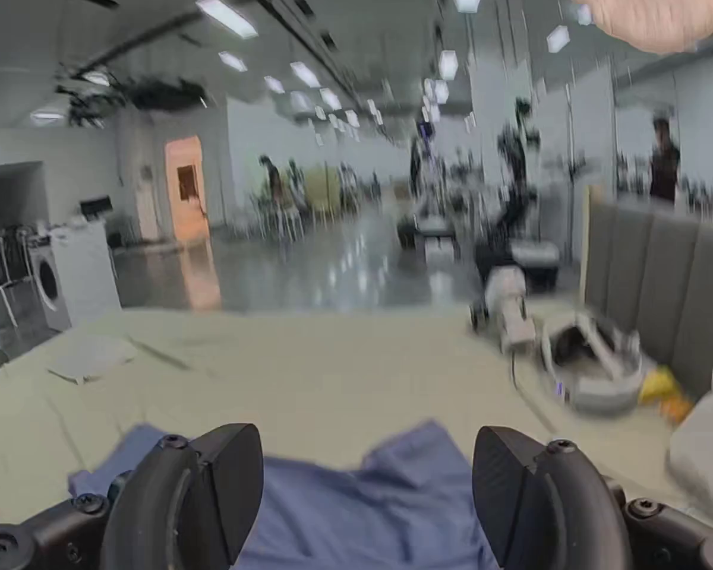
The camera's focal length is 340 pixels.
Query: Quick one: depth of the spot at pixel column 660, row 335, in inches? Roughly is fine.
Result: 22 in
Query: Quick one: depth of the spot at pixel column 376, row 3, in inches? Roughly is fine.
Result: 229 in
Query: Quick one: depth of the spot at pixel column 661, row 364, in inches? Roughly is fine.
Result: 21 in
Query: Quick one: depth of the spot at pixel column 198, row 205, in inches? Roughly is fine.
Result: 285 in
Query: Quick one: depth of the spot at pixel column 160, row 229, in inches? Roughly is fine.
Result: 287 in
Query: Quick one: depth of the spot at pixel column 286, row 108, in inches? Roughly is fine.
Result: 292 in
